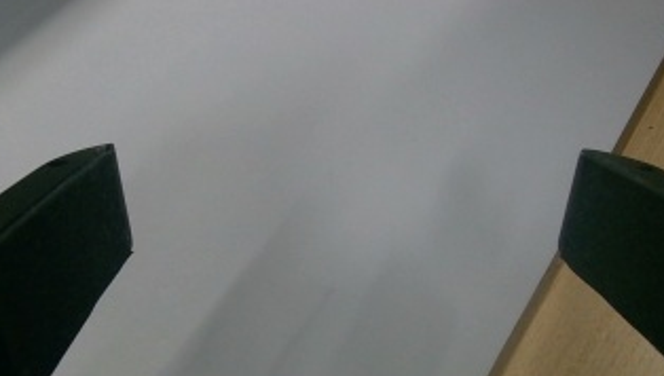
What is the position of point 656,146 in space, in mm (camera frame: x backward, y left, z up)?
(-159, -110, 14)

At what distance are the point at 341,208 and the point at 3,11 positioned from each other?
17.4 cm

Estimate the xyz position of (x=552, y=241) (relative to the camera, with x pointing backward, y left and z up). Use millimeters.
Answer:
(-135, -64, -15)

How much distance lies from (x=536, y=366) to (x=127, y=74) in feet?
0.547

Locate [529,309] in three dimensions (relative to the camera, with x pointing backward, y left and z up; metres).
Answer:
(-0.130, -0.055, -0.034)

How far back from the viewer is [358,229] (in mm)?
138

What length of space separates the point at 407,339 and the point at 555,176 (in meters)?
0.069

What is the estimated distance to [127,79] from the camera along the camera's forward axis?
0.169 m

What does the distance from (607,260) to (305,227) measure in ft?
0.259

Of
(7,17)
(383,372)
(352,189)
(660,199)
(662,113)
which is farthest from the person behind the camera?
(7,17)

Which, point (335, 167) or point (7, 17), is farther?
point (7, 17)

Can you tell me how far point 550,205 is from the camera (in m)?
0.140

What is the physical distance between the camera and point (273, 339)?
12.5cm

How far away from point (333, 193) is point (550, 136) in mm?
73

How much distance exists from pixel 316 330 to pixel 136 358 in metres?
0.050

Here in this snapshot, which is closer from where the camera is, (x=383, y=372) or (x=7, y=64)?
(x=383, y=372)

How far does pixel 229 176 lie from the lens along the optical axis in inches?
5.85

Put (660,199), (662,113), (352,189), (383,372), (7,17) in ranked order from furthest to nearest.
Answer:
1. (7,17)
2. (662,113)
3. (352,189)
4. (383,372)
5. (660,199)

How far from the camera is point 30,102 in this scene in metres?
0.166

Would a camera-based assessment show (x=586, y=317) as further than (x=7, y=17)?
No

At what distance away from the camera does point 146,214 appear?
0.471ft

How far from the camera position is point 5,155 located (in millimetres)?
156

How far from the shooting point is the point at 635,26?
170 millimetres
